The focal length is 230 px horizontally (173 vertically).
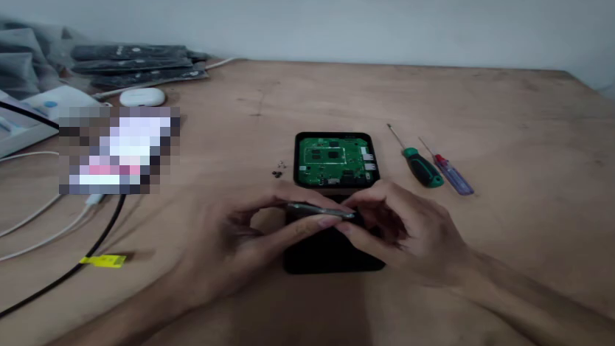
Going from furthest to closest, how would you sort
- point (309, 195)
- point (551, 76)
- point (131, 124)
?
point (551, 76) → point (131, 124) → point (309, 195)

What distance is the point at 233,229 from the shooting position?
0.585 ft

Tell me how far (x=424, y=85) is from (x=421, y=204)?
38.9 centimetres

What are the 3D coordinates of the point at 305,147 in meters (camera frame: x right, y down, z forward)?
(-0.002, -0.048, 0.329)

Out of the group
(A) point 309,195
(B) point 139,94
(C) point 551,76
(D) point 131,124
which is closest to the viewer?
(A) point 309,195

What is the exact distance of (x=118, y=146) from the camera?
324 millimetres

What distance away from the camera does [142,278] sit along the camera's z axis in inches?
10.07

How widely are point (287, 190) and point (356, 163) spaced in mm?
165

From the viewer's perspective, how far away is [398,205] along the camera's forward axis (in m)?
0.18

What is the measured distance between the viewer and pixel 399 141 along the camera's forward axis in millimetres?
346

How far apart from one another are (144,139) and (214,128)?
9.2 centimetres

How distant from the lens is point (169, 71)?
39.2 centimetres

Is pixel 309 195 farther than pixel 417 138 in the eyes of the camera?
No

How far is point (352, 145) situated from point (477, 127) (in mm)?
235

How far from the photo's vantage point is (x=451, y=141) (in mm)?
348

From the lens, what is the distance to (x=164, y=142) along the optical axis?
362 millimetres

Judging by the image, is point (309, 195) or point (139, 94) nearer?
point (309, 195)

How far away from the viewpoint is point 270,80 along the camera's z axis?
0.42m

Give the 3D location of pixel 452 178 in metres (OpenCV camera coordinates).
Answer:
(0.200, 0.010, 0.304)

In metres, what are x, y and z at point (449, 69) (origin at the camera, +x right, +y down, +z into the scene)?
(0.320, -0.307, 0.467)

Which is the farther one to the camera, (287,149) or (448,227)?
(287,149)

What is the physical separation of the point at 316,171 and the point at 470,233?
0.21 m

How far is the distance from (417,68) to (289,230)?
0.53 meters
